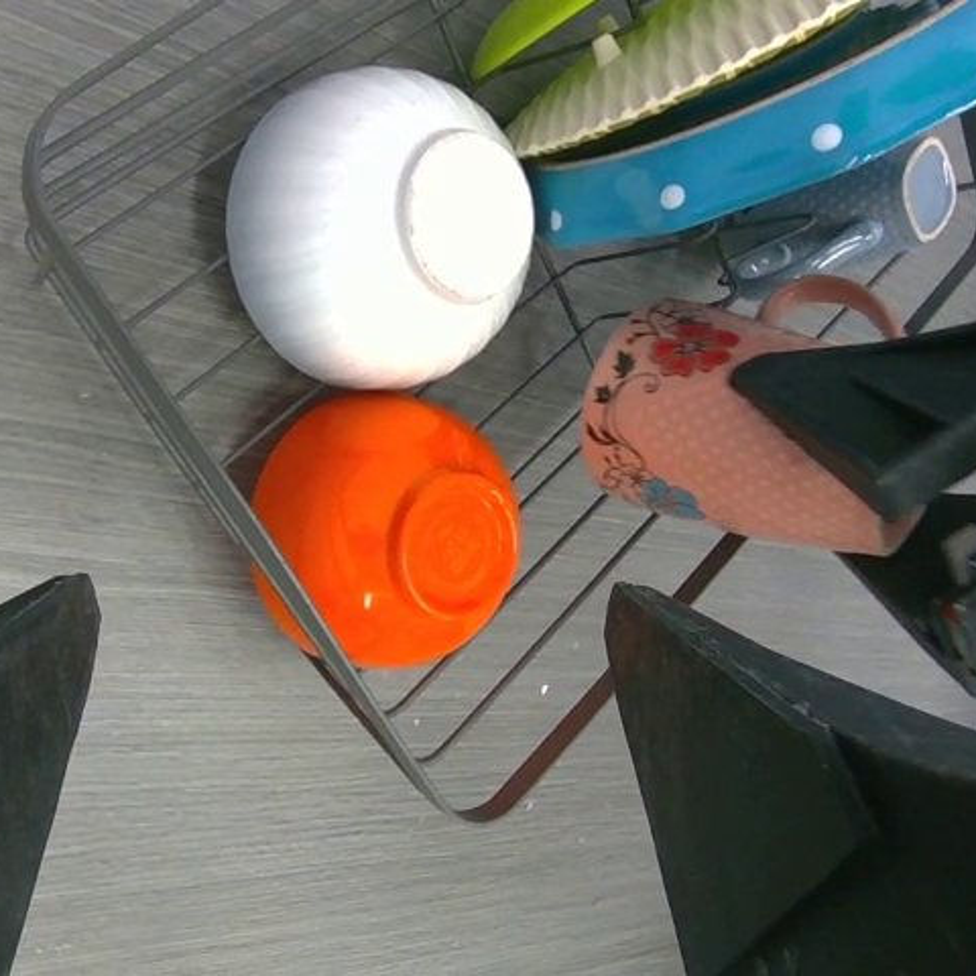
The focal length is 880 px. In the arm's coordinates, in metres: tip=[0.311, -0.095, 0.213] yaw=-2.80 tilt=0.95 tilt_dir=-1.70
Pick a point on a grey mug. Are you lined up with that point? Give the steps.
Grey mug: pixel (905, 192)
Where the gripper would land, going straight down: (58, 512)
Offset right in the picture ≈ 0.337 m
Offset up in the picture ≈ 0.134 m
Picture right, in the arm's axes = (cos(yaw), sin(yaw)) = (cos(-2.80), sin(-2.80)) = (-0.942, -0.335)
Picture up, in the arm's axes = (-sin(yaw), cos(yaw)) = (0.335, -0.942)
Move = offset right * picture right + offset up * picture up = 0.337 * (-0.942, -0.335) + 0.134 * (0.335, -0.942) = (-0.273, -0.239) m
Goal = tip + move = (0.311, -0.095) + (-0.273, -0.239) = (0.038, -0.334) m
Length of the move = sqrt((-0.273)^2 + (-0.239)^2) = 0.363 m
Lined up (within 0.02 m)? 0.363 >= 0.02, so no
